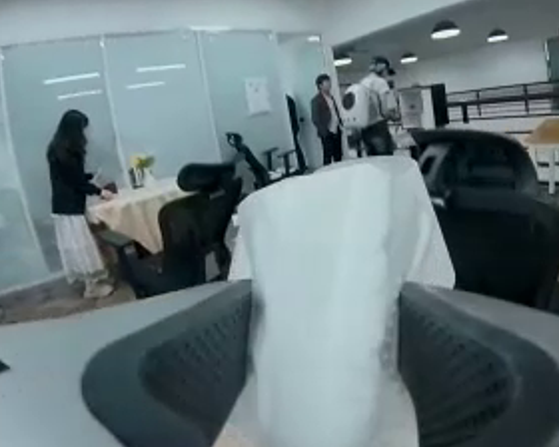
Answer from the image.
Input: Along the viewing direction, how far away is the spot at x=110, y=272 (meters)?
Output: About 2.94 metres.
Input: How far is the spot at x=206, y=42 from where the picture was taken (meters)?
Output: About 3.30 metres.
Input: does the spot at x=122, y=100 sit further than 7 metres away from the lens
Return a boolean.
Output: False
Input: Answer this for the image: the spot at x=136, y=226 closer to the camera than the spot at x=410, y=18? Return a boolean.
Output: True
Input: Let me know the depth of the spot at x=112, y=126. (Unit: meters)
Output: About 3.04 metres.
